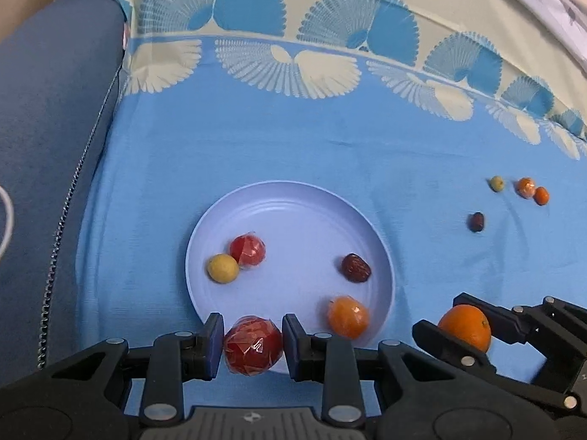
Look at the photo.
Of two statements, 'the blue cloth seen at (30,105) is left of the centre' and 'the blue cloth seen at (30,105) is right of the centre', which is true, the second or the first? the first
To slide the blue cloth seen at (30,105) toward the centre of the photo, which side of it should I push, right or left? left
